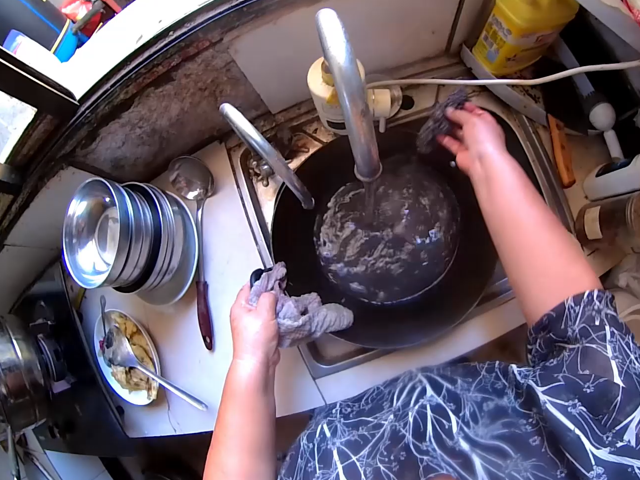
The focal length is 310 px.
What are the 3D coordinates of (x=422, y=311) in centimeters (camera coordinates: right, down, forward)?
(17.1, 12.2, 48.8)

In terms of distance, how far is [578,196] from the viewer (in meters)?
0.402

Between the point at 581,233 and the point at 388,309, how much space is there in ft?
1.233

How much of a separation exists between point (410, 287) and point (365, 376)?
171mm

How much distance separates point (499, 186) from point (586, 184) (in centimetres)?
29.8

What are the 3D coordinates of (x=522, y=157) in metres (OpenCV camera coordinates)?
(0.360, -0.153, 0.450)

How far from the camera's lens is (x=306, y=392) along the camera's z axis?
482 millimetres

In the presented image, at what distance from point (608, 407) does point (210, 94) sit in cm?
56.0

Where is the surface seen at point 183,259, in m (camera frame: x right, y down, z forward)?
(-0.227, 0.031, 0.473)

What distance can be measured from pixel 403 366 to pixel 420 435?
0.237 m

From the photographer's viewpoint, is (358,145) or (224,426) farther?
(224,426)

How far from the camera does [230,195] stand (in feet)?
1.674

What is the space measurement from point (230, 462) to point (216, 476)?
35mm

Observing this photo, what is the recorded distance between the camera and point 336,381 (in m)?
0.473

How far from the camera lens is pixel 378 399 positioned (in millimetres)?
306

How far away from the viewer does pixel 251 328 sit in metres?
0.340

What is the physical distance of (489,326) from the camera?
416 mm

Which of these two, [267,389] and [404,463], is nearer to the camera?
[404,463]

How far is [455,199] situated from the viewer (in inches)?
19.32

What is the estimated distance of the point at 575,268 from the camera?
0.225 m
